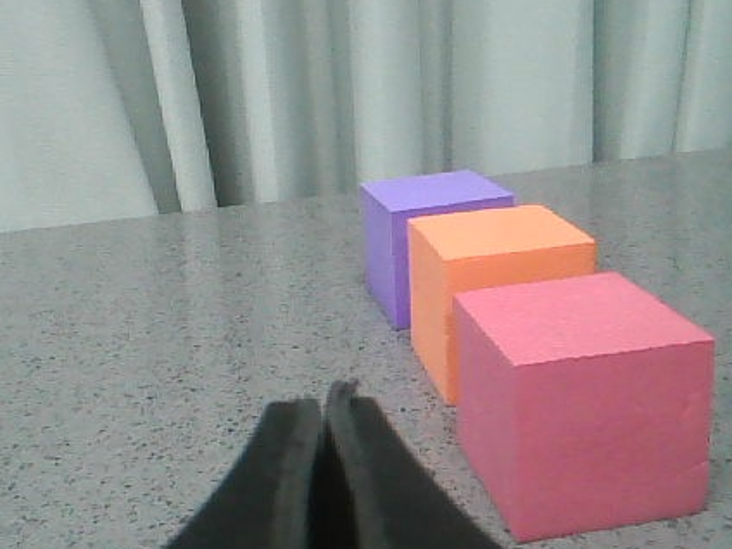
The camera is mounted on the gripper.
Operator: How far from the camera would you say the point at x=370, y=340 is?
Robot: ~393mm
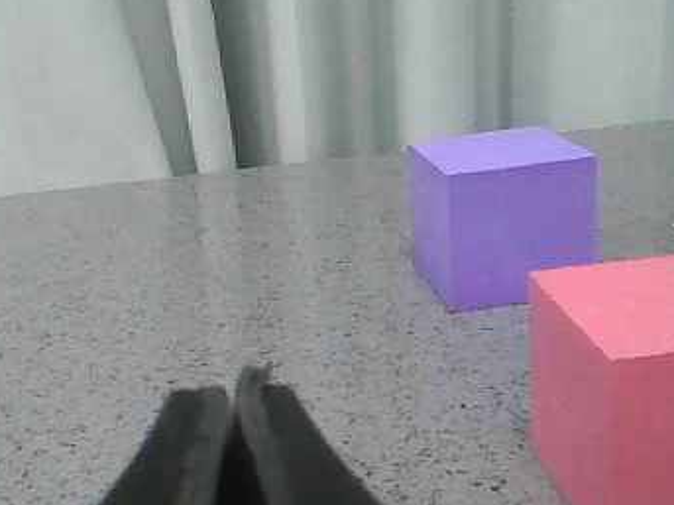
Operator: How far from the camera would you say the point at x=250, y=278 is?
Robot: ~455mm
